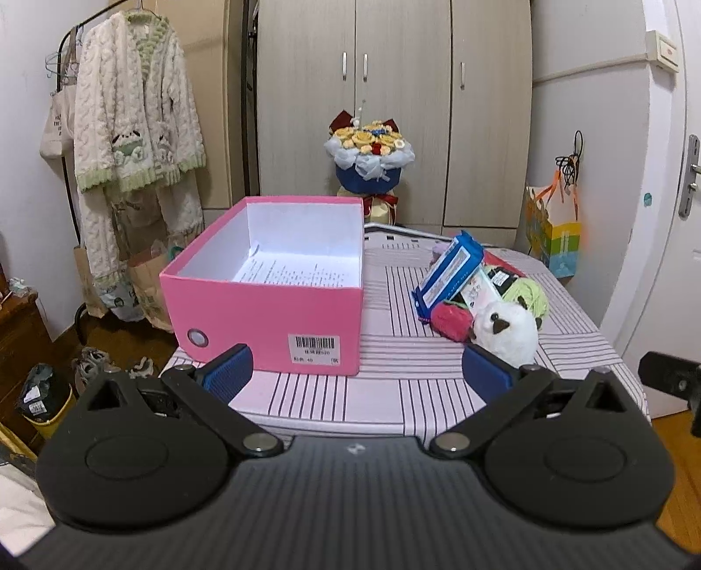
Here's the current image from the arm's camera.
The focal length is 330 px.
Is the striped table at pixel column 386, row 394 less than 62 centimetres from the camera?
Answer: yes
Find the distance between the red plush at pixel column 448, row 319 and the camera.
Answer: 38.2 centimetres
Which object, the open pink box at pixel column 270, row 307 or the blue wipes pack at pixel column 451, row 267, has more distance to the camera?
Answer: the blue wipes pack
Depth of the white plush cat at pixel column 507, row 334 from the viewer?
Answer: 31.8 centimetres
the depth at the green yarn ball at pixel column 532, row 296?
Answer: 36.6 centimetres
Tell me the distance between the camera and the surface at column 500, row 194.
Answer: 119.5 centimetres
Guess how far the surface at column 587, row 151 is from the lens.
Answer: 75.1 centimetres
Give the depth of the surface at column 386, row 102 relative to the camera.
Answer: 104.6 centimetres
